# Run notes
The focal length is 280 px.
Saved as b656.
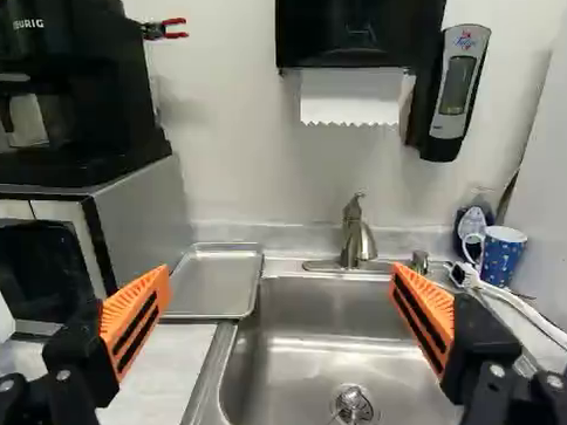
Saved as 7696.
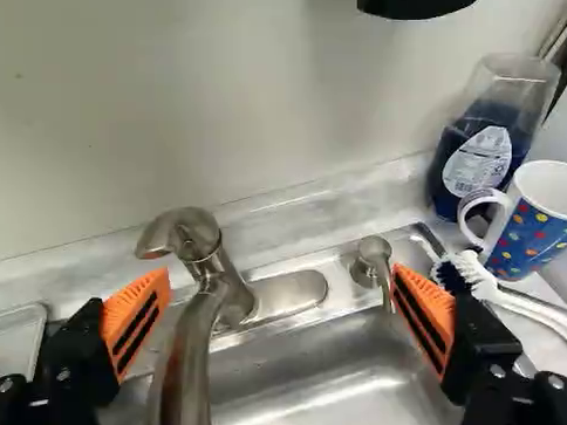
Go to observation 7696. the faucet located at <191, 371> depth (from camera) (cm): 16.1
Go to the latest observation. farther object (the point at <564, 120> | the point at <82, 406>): point at <564, 120>
